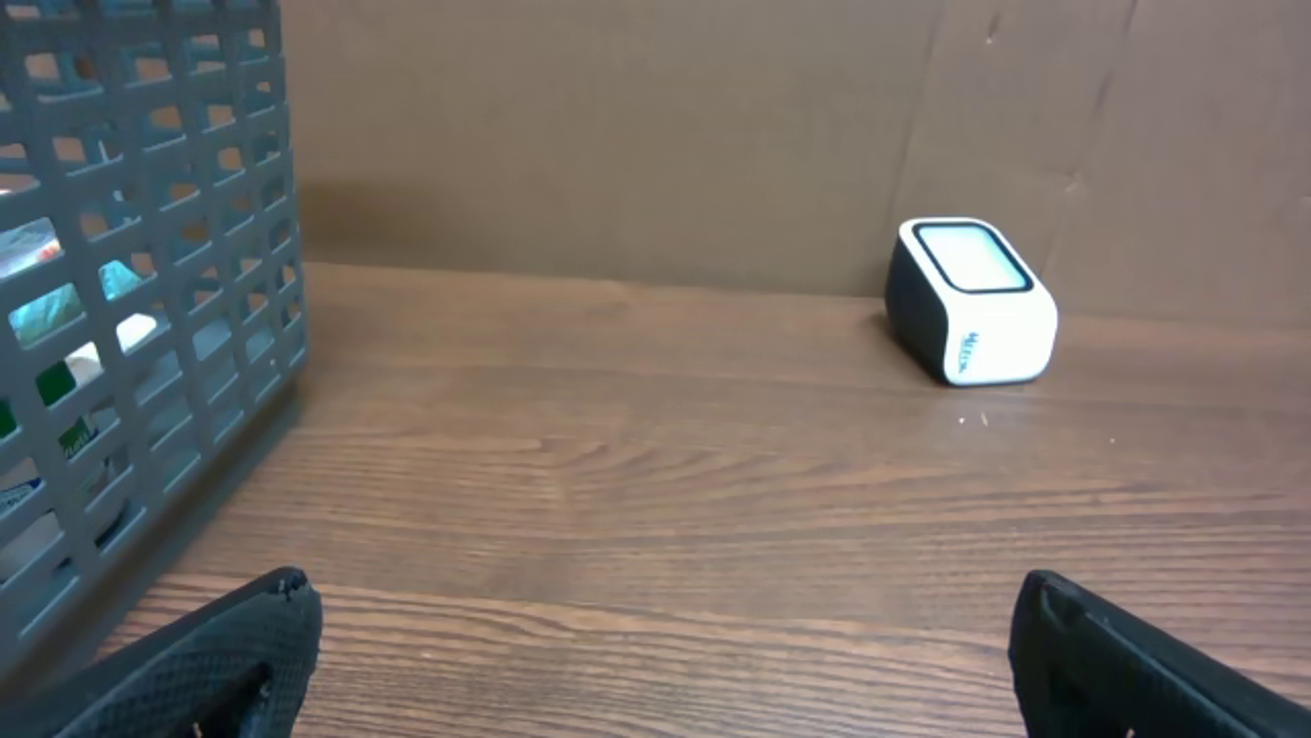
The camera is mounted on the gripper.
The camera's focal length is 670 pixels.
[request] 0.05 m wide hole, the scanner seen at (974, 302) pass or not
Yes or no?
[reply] no
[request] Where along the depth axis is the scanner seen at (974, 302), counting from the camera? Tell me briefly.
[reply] Seen from the camera, the scanner seen at (974, 302) lies at a depth of 46.2 cm.
